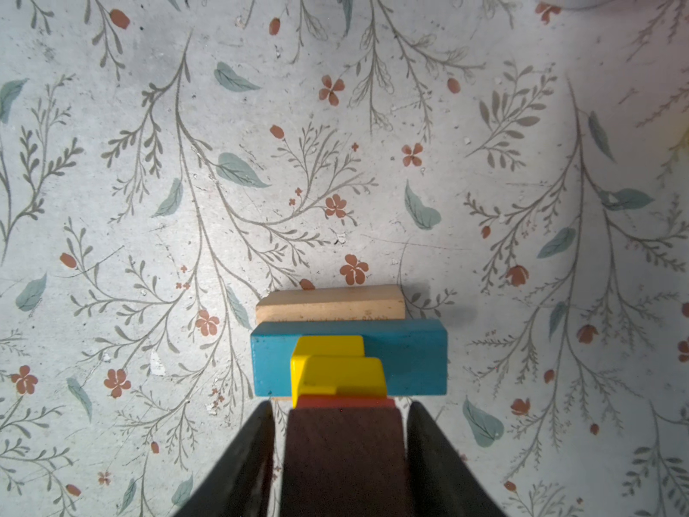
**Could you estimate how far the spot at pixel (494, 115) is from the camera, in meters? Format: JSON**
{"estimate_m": 0.154}

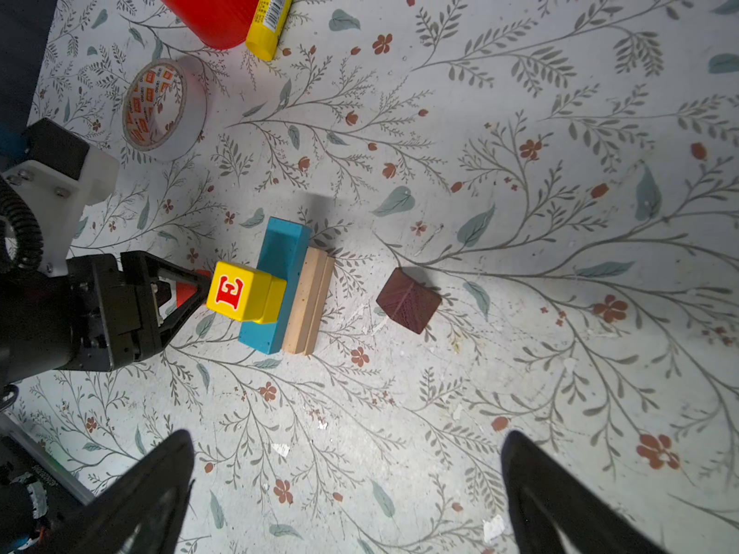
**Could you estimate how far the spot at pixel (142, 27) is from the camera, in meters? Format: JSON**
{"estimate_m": 0.342}

